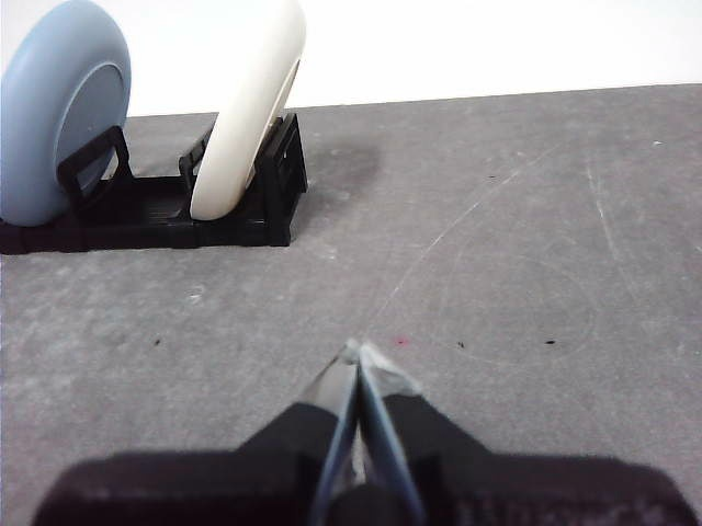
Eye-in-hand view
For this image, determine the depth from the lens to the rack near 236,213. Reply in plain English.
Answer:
Along the camera's viewing axis, the rack near 236,213 is 41.2 centimeters out.
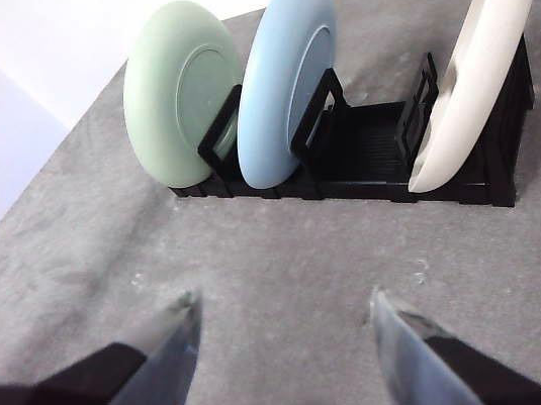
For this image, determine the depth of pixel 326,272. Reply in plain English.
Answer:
Along the camera's viewing axis, pixel 326,272 is 40.5 centimeters out.
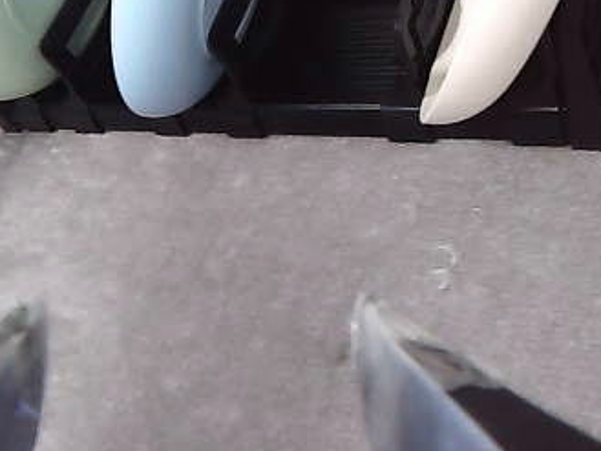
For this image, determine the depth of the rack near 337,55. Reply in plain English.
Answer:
Along the camera's viewing axis, the rack near 337,55 is 46.4 centimeters out.
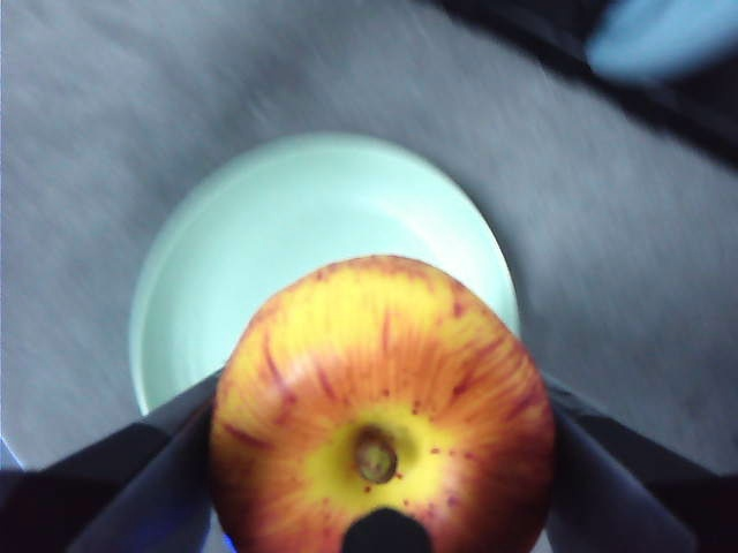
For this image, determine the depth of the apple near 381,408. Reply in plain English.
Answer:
Along the camera's viewing axis, the apple near 381,408 is 8.6 centimeters out.
